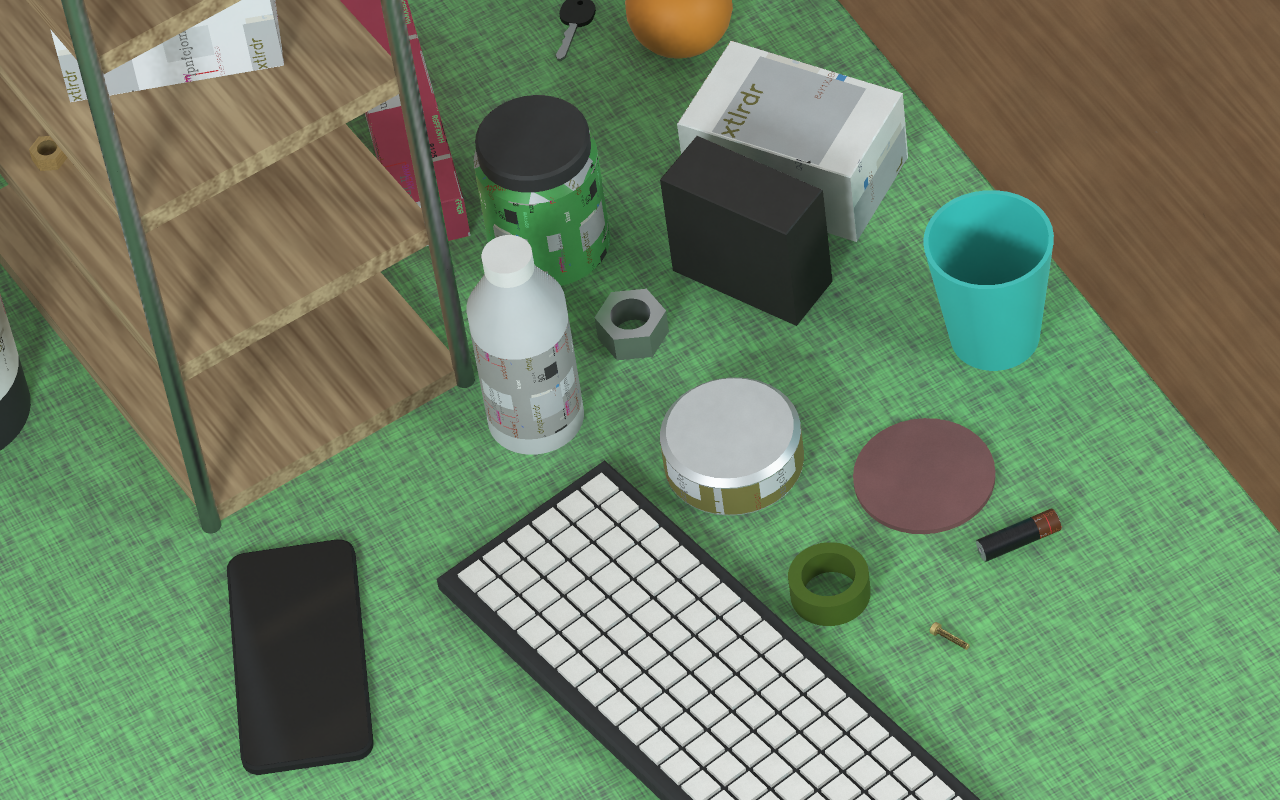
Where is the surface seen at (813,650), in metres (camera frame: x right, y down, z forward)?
(0.101, 0.146, 3.003)

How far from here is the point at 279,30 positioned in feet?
9.80

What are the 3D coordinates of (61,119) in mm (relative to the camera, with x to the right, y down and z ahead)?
(-333, -161, 2960)

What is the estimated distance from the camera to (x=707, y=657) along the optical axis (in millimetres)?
3004

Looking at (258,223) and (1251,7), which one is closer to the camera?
(258,223)

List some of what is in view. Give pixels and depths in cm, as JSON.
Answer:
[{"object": "key", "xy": [574, 20], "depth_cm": 335.3}, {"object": "cup", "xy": [991, 275], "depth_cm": 315.4}]

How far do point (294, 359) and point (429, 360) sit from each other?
0.278 ft

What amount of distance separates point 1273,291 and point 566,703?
131.6 cm

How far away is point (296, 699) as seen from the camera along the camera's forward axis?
302.3 cm

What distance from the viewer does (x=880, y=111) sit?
3.20m

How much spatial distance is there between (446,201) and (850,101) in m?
0.26

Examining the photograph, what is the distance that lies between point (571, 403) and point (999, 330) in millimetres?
262

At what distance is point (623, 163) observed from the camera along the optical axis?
3275 mm

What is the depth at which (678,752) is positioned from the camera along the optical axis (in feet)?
9.72

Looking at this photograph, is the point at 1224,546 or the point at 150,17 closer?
the point at 150,17

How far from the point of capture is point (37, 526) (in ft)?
10.29

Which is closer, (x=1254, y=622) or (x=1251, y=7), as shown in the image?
(x=1254, y=622)

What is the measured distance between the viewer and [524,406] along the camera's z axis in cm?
309.7
